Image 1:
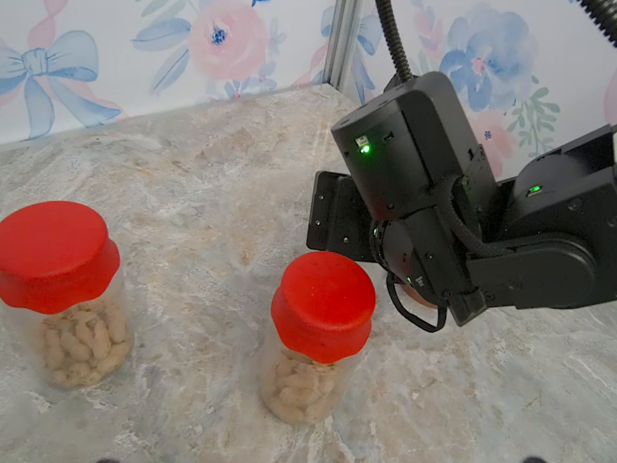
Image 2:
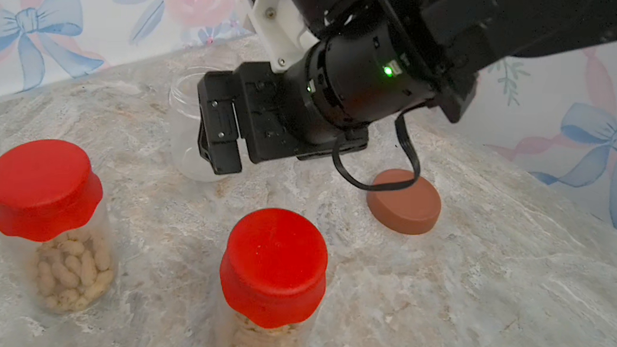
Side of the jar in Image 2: left.
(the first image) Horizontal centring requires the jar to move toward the right.
